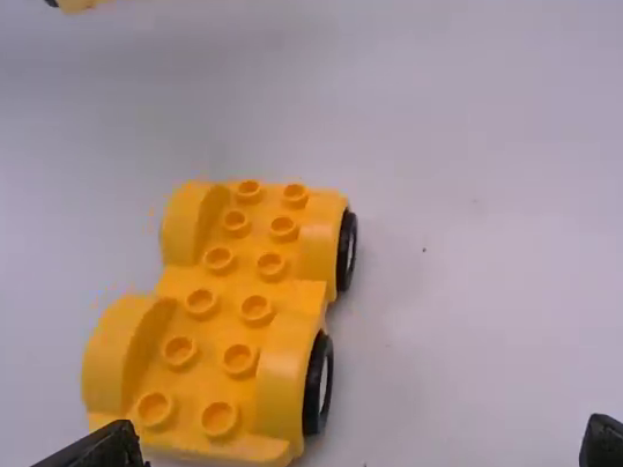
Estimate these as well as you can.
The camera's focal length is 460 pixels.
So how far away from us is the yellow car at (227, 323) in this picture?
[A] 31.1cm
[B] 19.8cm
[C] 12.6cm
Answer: C
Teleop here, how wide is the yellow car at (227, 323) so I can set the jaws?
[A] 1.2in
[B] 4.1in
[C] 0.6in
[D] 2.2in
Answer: D
